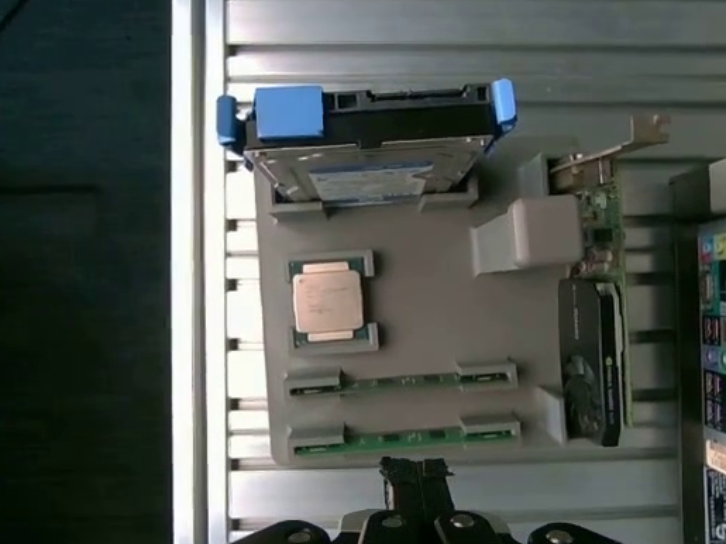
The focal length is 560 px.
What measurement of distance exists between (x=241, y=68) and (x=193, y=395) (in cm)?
22.3

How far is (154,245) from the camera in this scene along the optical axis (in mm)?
1213

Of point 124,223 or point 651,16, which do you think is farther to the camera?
point 124,223

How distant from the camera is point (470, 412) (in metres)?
0.361

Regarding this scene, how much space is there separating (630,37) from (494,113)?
23.8 cm

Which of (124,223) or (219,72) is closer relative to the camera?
(219,72)

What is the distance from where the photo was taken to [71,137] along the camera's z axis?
123.2 centimetres

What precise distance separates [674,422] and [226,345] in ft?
1.014

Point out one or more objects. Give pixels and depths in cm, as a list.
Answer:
- grey holder (368, 337): 35.4 cm
- square processor (329, 303): 35.2 cm
- silver hard drive (363, 147): 22.1 cm
- upright graphics card (595, 345): 29.5 cm

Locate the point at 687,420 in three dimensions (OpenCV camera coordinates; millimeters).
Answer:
(212, 97, 351)

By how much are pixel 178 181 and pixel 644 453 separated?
369 millimetres

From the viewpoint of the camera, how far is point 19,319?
1217 mm

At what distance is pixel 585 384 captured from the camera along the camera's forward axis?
1.011 ft

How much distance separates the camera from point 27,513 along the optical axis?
1200 mm

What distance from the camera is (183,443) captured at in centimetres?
37.4

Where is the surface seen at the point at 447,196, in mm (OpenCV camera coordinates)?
(51, -45, 330)

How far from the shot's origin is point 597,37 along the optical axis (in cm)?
38.2

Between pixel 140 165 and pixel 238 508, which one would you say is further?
pixel 140 165
